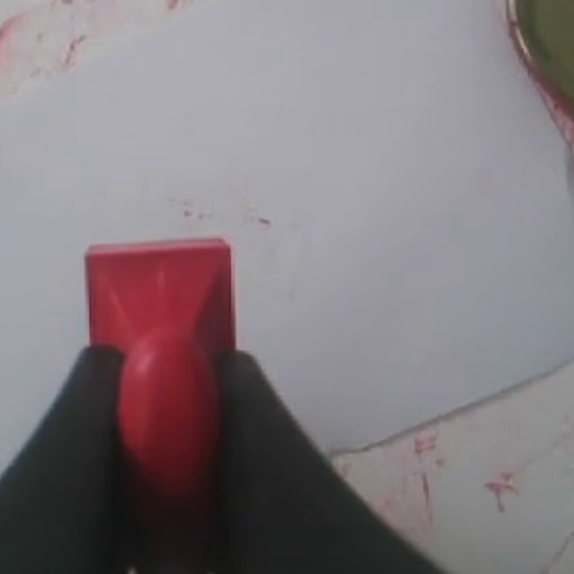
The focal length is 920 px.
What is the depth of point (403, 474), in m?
0.204
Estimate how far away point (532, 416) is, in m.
0.206
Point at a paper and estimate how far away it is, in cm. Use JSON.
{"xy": [345, 122], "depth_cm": 21.1}
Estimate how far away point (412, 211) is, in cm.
20.9
